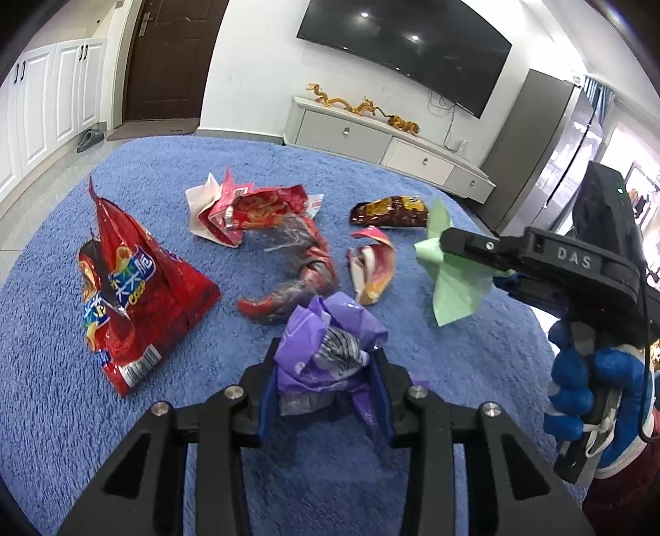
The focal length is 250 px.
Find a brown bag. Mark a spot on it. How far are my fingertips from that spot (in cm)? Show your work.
Where the fingertips would meet: at (326, 343), depth ≈ 13.1 cm
Brown bag: at (392, 212), depth ≈ 25.0 cm
Forward = object depth − fingertip depth = 25.0 − 13.1 = 11.9 cm
Right of the fingertips ≈ 6.8 cm
Down from the fingertips ≈ -10.2 cm
Total distance = √(forward² + right² + down²) = √(11.9² + 6.8² + (-10.2)²) = 17.1 cm
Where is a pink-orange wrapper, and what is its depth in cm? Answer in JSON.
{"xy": [371, 268], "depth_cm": 17.7}
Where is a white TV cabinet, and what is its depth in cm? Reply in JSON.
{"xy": [371, 136], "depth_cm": 140.4}
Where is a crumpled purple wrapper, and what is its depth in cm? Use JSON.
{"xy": [330, 326], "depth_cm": 9.6}
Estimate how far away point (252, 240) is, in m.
0.190
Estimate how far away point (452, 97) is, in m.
1.396
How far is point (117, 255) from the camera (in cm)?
7.6
